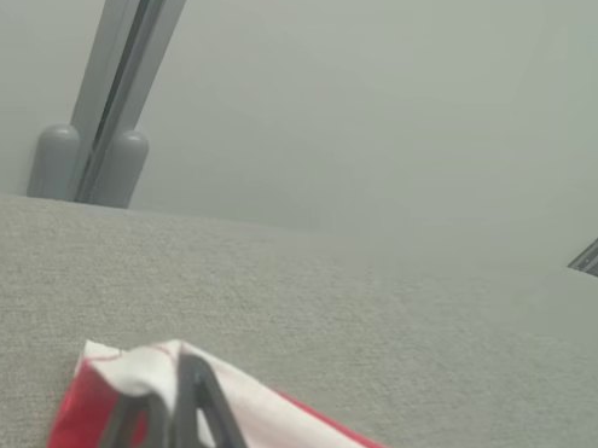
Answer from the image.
Q1. What is the distance between the camera and the point at (261, 39)?
A1. ~58.4 centimeters

Q2. Verify: the point at (146, 15) has smaller depth from the camera than the point at (468, 370). Return a boolean.
A2. False

Q3. Tell me the distance from the viewpoint to the point at (143, 147).
A3. ~60.5 centimeters

Q4. Along the viewing direction, how far away is the point at (353, 93)?
A4. ~67.9 centimeters

Q5. Estimate the camera's range to the point at (535, 208).
A5. ~100.8 centimeters

